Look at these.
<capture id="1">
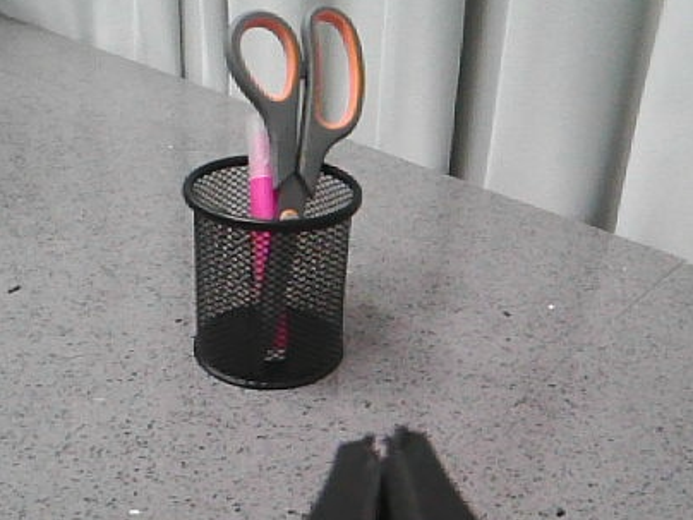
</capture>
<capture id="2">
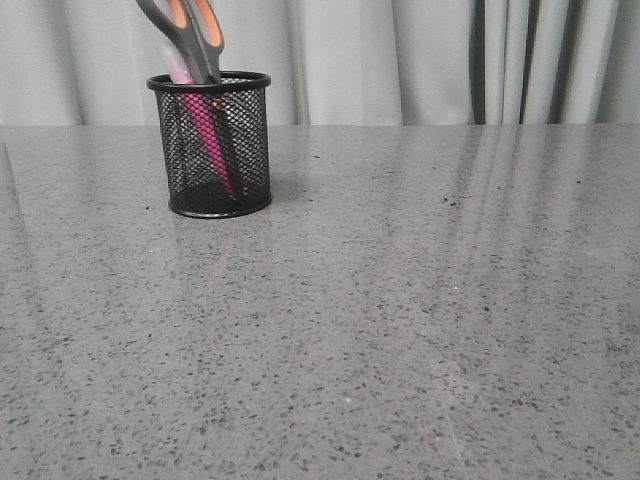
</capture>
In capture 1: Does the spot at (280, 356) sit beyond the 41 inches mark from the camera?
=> No.
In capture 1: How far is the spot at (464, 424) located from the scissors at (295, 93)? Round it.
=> 7 inches.
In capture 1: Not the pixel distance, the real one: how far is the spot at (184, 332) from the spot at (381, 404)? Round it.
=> 5 inches.
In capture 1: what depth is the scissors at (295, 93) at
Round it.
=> 17 inches.
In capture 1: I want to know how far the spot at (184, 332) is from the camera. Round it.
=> 18 inches.
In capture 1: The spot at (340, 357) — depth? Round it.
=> 18 inches.
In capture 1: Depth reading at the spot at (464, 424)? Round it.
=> 16 inches.
